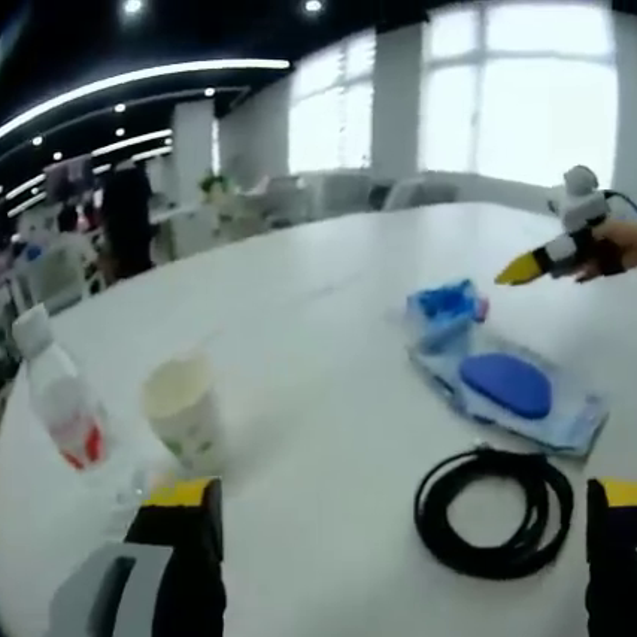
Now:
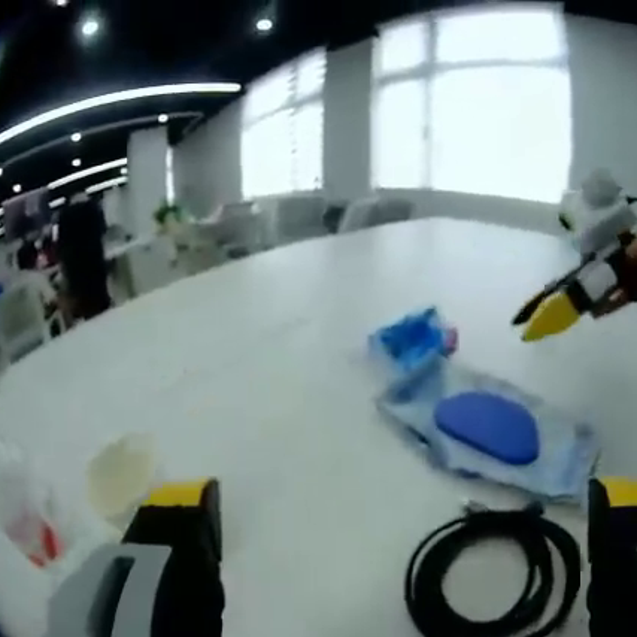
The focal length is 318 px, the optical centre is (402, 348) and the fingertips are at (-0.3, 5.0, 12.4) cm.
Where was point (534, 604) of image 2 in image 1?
[532, 535]
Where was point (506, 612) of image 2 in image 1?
[506, 540]
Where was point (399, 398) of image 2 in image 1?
[431, 351]
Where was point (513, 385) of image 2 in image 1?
[534, 352]
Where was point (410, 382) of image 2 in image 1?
[441, 338]
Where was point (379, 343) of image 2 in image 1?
[417, 304]
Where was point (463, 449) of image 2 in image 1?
[481, 400]
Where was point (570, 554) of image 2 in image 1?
[565, 497]
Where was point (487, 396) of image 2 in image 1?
[508, 358]
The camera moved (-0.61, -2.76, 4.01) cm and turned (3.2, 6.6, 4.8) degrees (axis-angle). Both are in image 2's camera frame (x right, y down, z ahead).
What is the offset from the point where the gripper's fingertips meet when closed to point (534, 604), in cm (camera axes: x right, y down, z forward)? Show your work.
In image 1: (532, 535)
Lens distortion: too large to triangulate
Depth by eye ≈ 13.4 cm
Right of the camera ≈ 8.1 cm
Down from the camera ≈ 15.7 cm
Offset = (right, down, depth) - fingertips = (8.1, 15.7, 13.4) - (-0.3, 5.0, 12.4) = (8.4, 10.7, 1.0) cm
Would closing now pinch that exact spot? no
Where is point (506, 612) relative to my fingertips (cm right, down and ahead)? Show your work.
In image 1: (506, 540)
Lens distortion: too large to triangulate
Depth by eye ≈ 14.0 cm
Right of the camera ≈ 6.6 cm
Down from the camera ≈ 16.6 cm
Offset = (right, down, depth) - fingertips = (6.6, 16.6, 14.0) - (-0.3, 5.0, 12.4) = (6.9, 11.6, 1.6) cm
Would closing now pinch that exact spot? no
